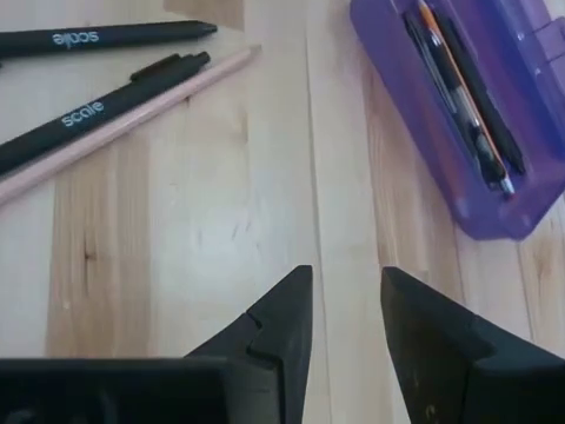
Which side of the image is free of the purple supply box at (518, 42), left or right?
Answer: left
From the camera's view, which way would the black pen at (173, 70) have to be slid to move it toward the gripper, right or left?
Answer: right
